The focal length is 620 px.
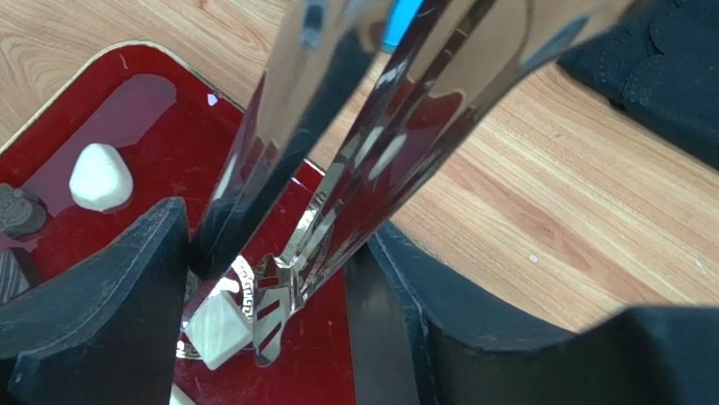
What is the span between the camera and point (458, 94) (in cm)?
7.3

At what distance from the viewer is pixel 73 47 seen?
1.045 feet

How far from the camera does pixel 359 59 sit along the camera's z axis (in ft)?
0.234

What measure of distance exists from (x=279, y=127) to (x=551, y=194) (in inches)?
10.07

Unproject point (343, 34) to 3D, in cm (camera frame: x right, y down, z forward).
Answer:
(-0.2, -1.9, 6.8)

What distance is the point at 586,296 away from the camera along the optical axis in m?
0.308

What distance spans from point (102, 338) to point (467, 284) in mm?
54

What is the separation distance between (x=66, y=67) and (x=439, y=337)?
12.15 inches

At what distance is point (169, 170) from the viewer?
0.303 metres

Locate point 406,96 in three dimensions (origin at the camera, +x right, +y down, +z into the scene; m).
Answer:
(0.005, -0.013, 0.075)

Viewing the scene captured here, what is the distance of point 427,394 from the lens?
2.66 inches

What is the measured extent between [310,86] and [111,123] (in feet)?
0.858

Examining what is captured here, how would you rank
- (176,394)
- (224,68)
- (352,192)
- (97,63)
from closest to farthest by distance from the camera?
(352,192) < (176,394) < (97,63) < (224,68)

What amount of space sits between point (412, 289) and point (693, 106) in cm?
27.9

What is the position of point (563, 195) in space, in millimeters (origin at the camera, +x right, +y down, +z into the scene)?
(97, -5, 320)

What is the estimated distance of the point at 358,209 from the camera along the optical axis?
3.74 inches

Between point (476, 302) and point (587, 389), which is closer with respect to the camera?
point (587, 389)

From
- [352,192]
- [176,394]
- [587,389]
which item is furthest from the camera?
[176,394]

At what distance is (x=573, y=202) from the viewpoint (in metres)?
0.319

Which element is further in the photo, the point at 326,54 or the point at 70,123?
the point at 70,123

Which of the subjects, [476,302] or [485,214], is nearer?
[476,302]

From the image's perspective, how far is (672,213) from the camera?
32.2 cm

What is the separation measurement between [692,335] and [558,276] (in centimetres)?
28.3
